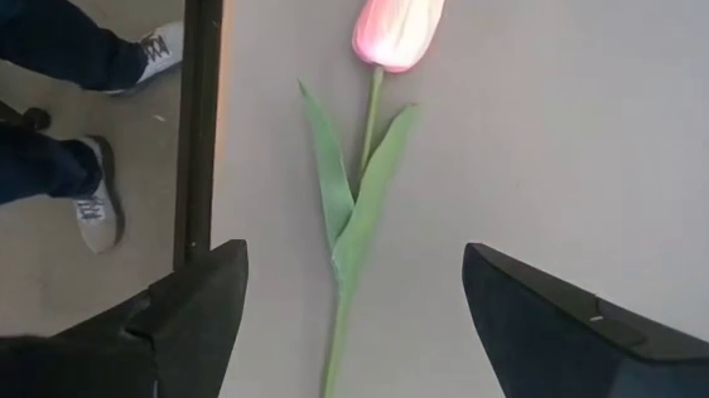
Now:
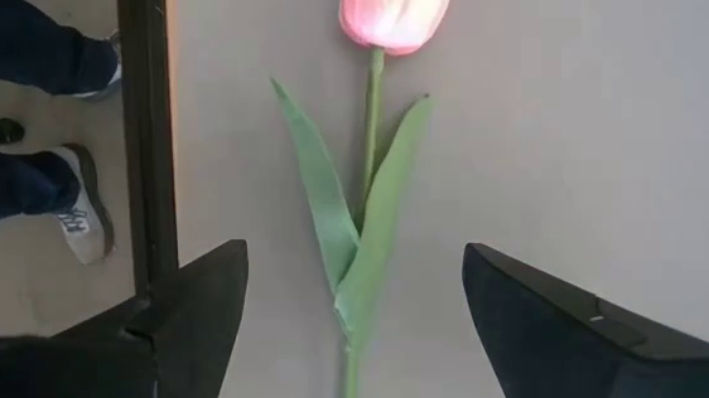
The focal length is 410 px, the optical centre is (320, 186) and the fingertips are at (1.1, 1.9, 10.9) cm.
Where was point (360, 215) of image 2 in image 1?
[356, 189]
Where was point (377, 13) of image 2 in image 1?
[379, 39]
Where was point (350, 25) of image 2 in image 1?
[359, 47]
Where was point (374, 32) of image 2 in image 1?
[376, 53]
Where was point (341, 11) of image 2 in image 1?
[354, 37]
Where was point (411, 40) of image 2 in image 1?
[405, 61]
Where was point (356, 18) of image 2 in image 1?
[364, 42]
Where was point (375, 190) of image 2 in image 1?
[370, 170]
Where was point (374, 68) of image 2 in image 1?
[375, 78]
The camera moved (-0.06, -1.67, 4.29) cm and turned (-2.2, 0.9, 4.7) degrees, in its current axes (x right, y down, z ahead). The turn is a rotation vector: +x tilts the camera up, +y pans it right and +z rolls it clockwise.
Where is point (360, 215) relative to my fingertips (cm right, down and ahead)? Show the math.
In image 1: (356, 189)
Lens distortion: small
With the camera's turn undone = (356, 189) rotated by (2.2, -0.9, -4.7) degrees = (349, 171)
Parallax in y = 171 - 215 = -44 px
Pixels from centre = 171 - 186 = -15 px
Depth = (focal length * move down - pixels from centre * move ahead) / parallax = (410 * (-1.67) - (-15) * 4.29) / (-44) = (-684.7 - (-64.35)) / (-44) = -620.35 / (-44) = 14.1 cm
Right of the camera = (x - centre x) * depth / focal length = (360 - 320) * 14.1 / 410 = 1.4 cm
Down from the camera = (y - centre y) * depth / focal length = (215 - 186) * 14.1 / 410 = 1.0 cm
From the fingertips = (right, down, depth) - fingertips = (1.4, 1.0, 14.1) - (1.1, 1.9, 10.9) = (0.3, -0.9, 3.2) cm
Between the fingers? no
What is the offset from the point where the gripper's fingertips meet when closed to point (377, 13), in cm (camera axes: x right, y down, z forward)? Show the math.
In image 1: (379, 39)
Lens distortion: small, but the point shifts too little to triangulate reliably
Estimated depth ≈ 11.6 cm
Right of the camera = (x - centre x) * depth / focal length = (377 - 320) * 11.6 / 410 = 1.6 cm
Down from the camera = (y - centre y) * depth / focal length = (13 - 186) * 11.6 / 410 = -4.9 cm
From the fingertips = (right, down, depth) - fingertips = (1.6, -4.9, 11.6) - (1.1, 1.9, 10.9) = (0.5, -6.8, 0.7) cm
Between the fingers? no
